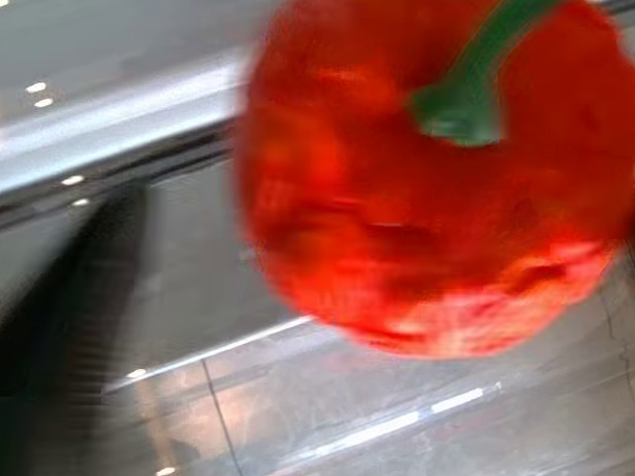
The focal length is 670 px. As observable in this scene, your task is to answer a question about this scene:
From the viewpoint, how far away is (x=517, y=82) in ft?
0.339

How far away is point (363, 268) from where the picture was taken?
0.105 metres

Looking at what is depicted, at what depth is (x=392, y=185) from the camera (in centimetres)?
10.3

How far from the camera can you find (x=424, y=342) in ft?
0.361

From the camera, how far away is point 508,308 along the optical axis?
0.107 m

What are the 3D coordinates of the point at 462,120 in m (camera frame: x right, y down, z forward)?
(0.021, -0.017, 0.098)

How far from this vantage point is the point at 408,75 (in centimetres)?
10.2

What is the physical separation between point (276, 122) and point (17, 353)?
0.050 meters

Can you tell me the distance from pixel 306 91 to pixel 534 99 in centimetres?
3.6

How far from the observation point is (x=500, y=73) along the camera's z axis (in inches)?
4.03

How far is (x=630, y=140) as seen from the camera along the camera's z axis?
0.350 ft

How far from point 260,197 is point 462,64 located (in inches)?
1.51

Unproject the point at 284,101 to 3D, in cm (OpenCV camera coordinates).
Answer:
(-0.5, -2.1, 10.5)
